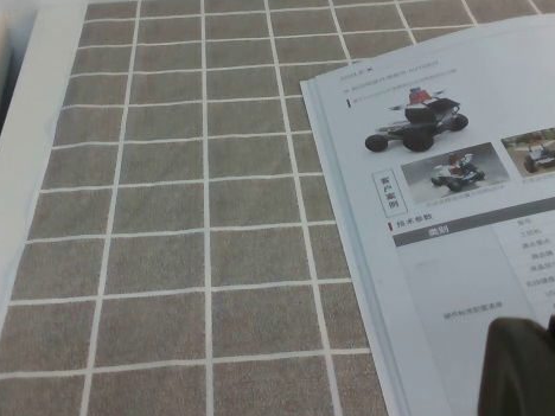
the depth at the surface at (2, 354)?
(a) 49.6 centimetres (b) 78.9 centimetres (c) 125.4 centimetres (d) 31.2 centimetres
d
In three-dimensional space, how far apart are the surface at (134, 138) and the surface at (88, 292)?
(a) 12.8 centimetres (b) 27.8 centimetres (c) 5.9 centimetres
a
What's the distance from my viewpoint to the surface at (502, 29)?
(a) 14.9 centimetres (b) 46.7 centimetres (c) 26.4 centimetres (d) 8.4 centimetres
b
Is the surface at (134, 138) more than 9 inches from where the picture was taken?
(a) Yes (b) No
a
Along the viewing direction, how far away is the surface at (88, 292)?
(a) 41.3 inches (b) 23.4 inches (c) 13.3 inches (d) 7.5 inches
c
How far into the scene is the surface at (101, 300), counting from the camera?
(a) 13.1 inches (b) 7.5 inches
a
